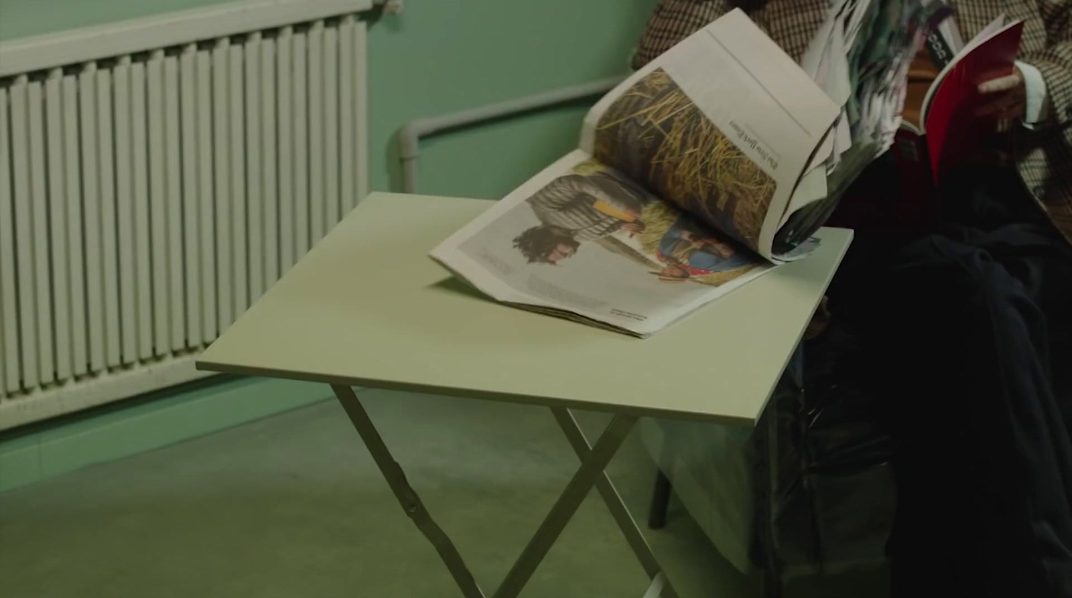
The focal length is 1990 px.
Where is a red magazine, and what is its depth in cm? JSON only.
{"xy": [955, 108], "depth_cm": 253.9}
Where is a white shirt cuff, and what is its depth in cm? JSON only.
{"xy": [1034, 94], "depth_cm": 273.6}
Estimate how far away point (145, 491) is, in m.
3.08
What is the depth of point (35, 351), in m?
2.96
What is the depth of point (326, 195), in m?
3.19
